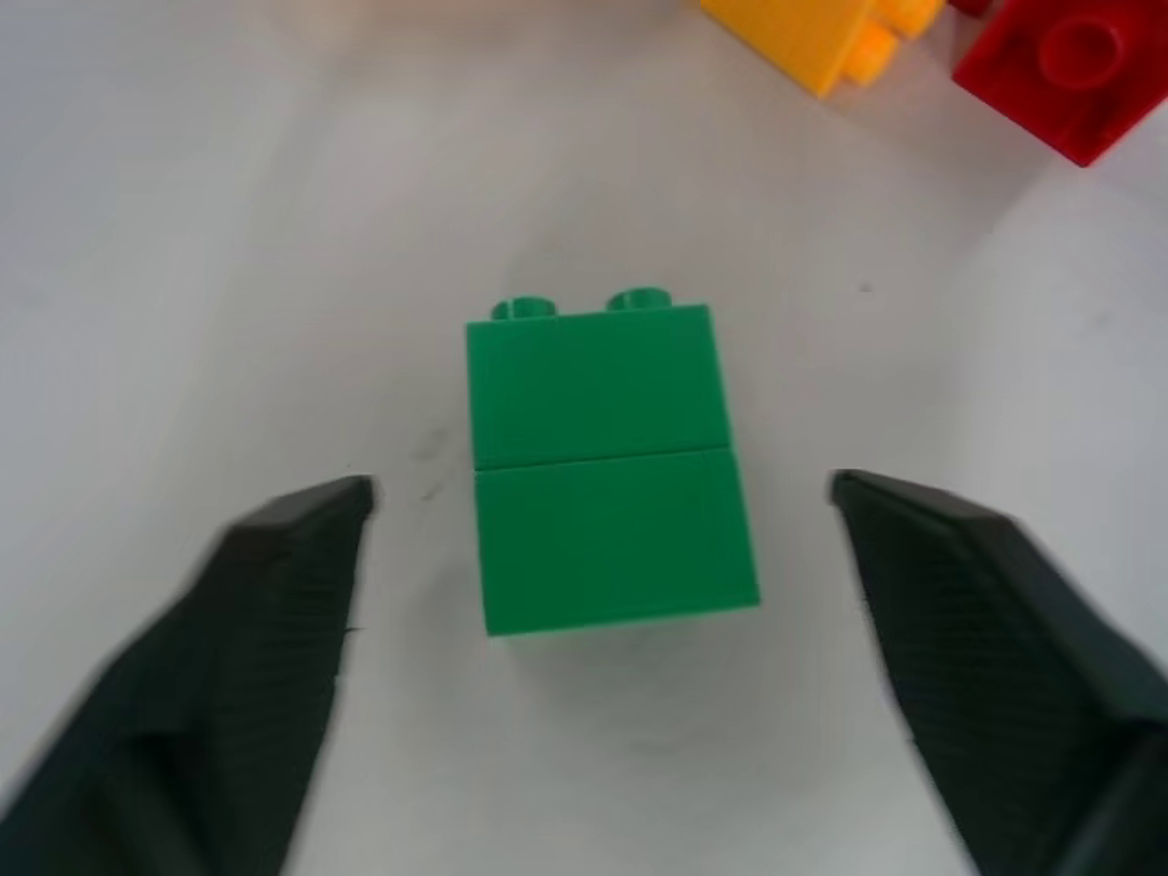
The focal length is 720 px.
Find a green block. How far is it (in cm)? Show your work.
Location: (639, 537)
Edge pixels: (480, 555), (747, 525)
Apparent size = sqrt((747 - 480)^2 + (555 - 525)^2) = 269 px
Actual size: about 3.5 cm
Depth = focal length * actual size / apparent size = 720 * 3.5 / 269 = 9.4 cm
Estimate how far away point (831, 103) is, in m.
0.14
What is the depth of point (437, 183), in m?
0.13
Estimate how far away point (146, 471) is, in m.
0.12
